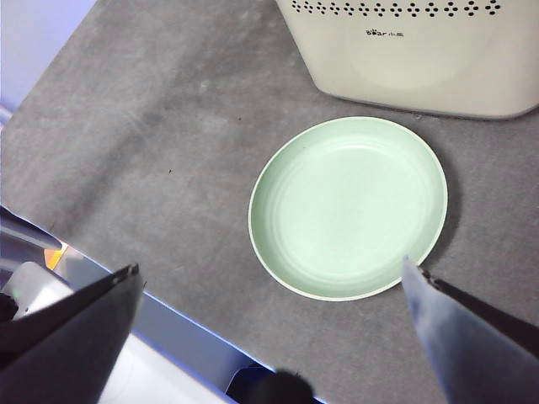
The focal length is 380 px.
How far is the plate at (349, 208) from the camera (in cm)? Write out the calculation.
Actual size ≈ 19.4 cm
Edges: (248, 209), (446, 209)
Size in pixels = 446 − 248 = 198 px
Depth = focal length × actual size / size in pixels = 380 × 19.4 / 198 = 37.2 cm
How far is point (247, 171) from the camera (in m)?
0.467
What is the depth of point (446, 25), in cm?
28.1
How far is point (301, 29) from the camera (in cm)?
35.9
